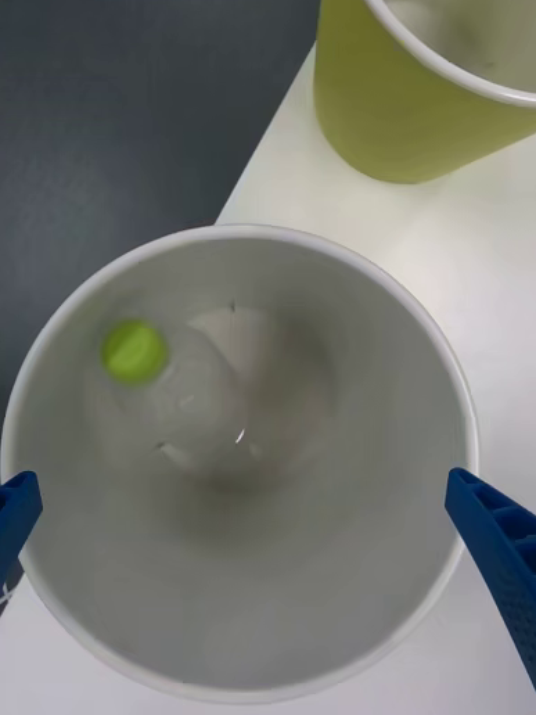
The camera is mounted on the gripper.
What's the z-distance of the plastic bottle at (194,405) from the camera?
approximately 45.4 centimetres
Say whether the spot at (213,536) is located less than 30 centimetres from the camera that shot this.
no
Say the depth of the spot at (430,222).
approximately 46.7 centimetres
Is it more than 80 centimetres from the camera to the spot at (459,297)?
no
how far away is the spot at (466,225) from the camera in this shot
approximately 46.9 centimetres
